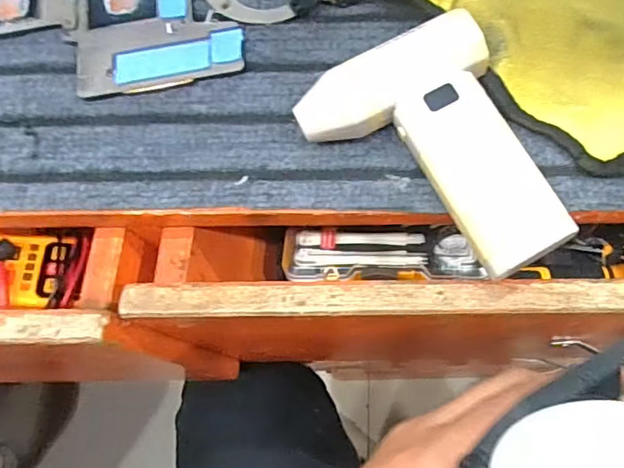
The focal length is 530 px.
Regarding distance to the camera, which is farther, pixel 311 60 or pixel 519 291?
pixel 311 60

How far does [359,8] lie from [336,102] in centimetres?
8.8

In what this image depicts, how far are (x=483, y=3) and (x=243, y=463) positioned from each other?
0.407 meters

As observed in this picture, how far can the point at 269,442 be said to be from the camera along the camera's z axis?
1.608 ft

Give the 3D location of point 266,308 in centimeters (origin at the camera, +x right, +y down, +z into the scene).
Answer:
(-2.0, 3.8, 28.5)

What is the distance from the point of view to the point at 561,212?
0.792 ft

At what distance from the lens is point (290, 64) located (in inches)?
12.92

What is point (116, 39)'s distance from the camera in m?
0.352

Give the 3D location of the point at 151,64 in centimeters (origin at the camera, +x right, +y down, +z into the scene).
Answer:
(-8.9, -9.9, 34.0)

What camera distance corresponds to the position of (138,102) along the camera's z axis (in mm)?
338

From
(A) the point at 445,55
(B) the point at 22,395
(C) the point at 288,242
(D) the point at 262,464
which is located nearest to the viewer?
(A) the point at 445,55

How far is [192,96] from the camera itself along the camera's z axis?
13.08 inches

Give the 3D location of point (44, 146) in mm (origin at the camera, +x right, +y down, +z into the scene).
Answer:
(-144, -50, 340)

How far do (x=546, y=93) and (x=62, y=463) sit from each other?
108.6 cm

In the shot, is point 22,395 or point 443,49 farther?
point 22,395

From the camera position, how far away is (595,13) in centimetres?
28.5

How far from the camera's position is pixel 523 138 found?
281 mm

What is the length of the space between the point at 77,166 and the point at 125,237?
46 millimetres

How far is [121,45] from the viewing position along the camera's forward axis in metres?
0.349

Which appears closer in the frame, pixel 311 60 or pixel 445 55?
pixel 445 55

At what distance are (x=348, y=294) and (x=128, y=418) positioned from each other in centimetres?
91.6

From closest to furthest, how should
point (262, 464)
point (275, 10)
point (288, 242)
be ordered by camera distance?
point (275, 10) → point (288, 242) → point (262, 464)

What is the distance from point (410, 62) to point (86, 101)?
192mm
